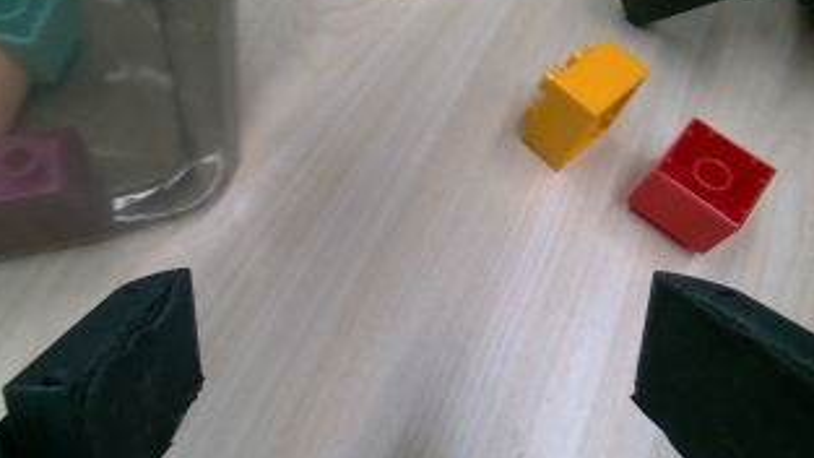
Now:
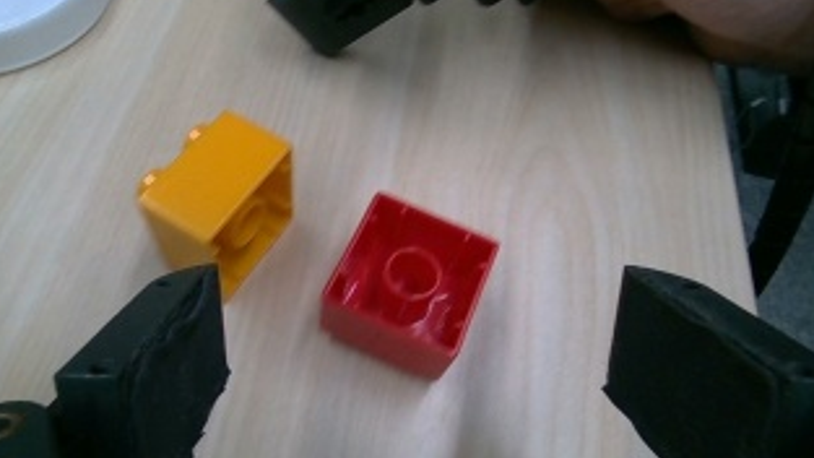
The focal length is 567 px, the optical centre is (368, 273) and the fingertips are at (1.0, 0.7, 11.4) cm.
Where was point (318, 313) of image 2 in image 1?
[618, 193]
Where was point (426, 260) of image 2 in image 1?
[722, 168]
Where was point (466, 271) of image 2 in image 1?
[750, 182]
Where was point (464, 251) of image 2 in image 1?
[749, 169]
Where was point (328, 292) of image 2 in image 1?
[658, 169]
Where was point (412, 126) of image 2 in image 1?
[696, 89]
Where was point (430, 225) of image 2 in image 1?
[728, 147]
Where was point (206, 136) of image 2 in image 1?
[593, 52]
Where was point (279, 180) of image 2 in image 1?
[626, 95]
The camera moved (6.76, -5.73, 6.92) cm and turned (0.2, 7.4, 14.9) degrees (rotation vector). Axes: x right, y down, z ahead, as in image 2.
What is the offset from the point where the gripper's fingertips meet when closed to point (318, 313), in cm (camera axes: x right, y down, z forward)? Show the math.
In image 1: (618, 193)
Lens distortion: small
Without the rotation = (618, 193) rotated by (-0.2, -7.4, -14.9) degrees = (509, 149)
Disparity in x = 509 − 318 = 191 px
Pixels from centre = 509 − 368 = 141 px
Depth = (focal length × move right − pixels from centre × move ahead) ÷ disparity = (567 × 6.76 − 141 × 6.92) ÷ 191 = (3832.92 − 975.72) ÷ 191 = 2857.2 ÷ 191 = 15.0 cm
Right of the camera = (x − centre x) × depth ÷ focal length = (318 − 368) × 15.0 ÷ 567 = -1.3 cm
Down from the camera = (y − centre y) × depth ÷ focal length = (313 − 273) × 15.0 ÷ 567 = 1.1 cm
Offset = (right, down, depth) − fingertips = (-1.3, 1.1, 15.0) − (1.0, 0.7, 11.4) = (-2.3, 0.4, 3.6) cm
Between the fingers? no
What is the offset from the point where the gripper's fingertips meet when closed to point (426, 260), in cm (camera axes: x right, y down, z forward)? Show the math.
In image 1: (722, 168)
Lens distortion: small
Without the rotation = (722, 168) rotated by (-0.2, -7.4, -14.9) degrees = (593, 104)
Disparity in x = 593 − 426 = 167 px
Pixels from centre = 593 − 368 = 225 px
Depth = (focal length × move right − pixels from centre × move ahead) ÷ disparity = (567 × 6.76 − 225 × 6.92) ÷ 167 = (3832.92 − 1557) ÷ 167 = 2275.92 ÷ 167 = 13.6 cm
Right of the camera = (x − centre x) × depth ÷ focal length = (426 − 368) × 13.6 ÷ 567 = 1.4 cm
Down from the camera = (y − centre y) × depth ÷ focal length = (260 − 273) × 13.6 ÷ 567 = -0.3 cm
Offset = (right, down, depth) − fingertips = (1.4, -0.3, 13.6) − (1.0, 0.7, 11.4) = (0.4, -1.0, 2.2) cm
Between the fingers? no
